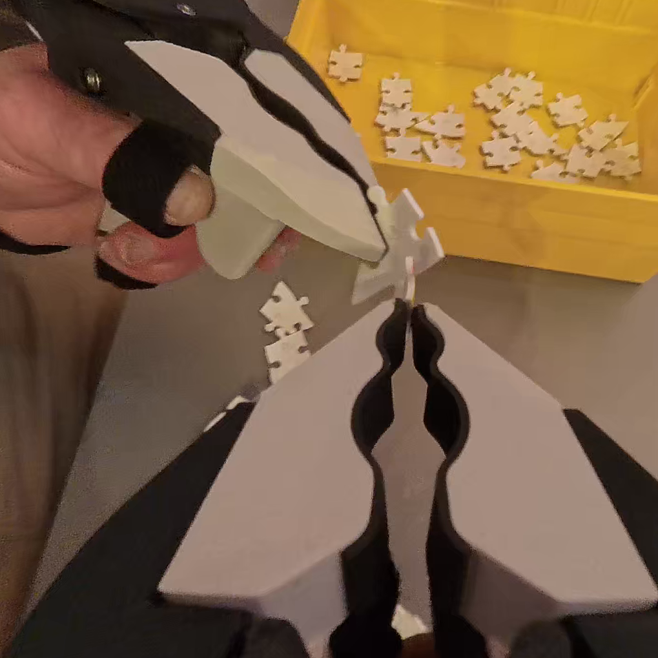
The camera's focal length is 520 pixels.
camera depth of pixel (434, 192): 0.299 m
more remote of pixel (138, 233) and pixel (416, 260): Pixel (138, 233)
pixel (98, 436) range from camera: 0.334 m
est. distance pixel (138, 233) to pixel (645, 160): 0.371 m
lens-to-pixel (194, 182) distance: 0.172 m
